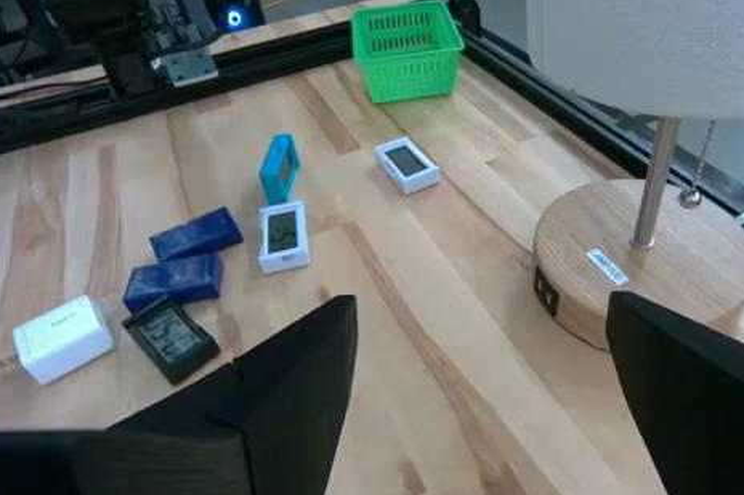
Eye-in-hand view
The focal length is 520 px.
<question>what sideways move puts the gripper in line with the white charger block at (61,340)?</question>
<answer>To line the gripper up with the white charger block at (61,340), it needs to move 25 cm left.</answer>
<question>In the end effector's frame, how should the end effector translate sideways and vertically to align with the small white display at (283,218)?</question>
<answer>The in-plane displacement from the gripper axis to the small white display at (283,218) amounts to 14 cm left and 8 cm down.</answer>
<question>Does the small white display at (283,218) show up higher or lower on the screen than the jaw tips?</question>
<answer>In the photo, the small white display at (283,218) appears higher than the jaw tips.</answer>
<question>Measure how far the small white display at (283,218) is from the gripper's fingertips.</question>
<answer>The small white display at (283,218) is located 34 cm from the end effector's fingertips.</answer>
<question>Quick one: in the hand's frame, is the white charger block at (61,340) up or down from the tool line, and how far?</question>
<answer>In the end effector frame, the vertical misalignment between the approach axis and the white charger block at (61,340) is 12 cm down.</answer>
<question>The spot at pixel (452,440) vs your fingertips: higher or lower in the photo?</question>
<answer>The spot at pixel (452,440) is lower in the photo.</answer>
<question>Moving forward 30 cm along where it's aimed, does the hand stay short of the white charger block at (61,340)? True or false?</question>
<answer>false</answer>
